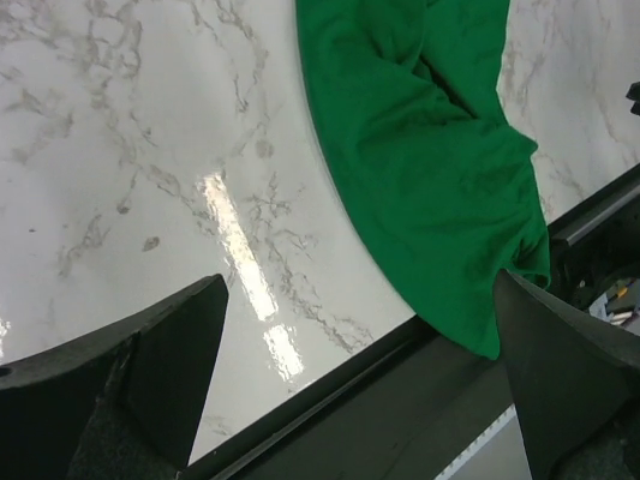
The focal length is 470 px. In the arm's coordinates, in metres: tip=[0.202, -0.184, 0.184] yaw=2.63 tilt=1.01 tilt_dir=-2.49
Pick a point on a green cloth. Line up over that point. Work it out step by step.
Green cloth: at (401, 16)
Going straight down, the gripper lands at: (211, 261)
Offset right in the picture ≈ 0.135 m
Offset up in the picture ≈ 0.181 m
Picture right, in the arm's axes = (cos(yaw), sin(yaw)) = (cos(2.63), sin(2.63)) = (-0.872, 0.490)
Picture up, in the arm's axes = (-sin(yaw), cos(yaw)) = (-0.490, -0.872)
Move = offset right × picture right + offset up × picture up = 0.135 × (-0.872, 0.490) + 0.181 × (-0.490, -0.872) = (-0.206, -0.092) m
New position = tip + move = (0.202, -0.184) + (-0.206, -0.092) = (-0.004, -0.276) m
Length of the move = √((-0.206)² + (-0.092)²) = 0.226 m
Lined up to begin with (within 0.02 m)? 0.226 ≥ 0.02, so no
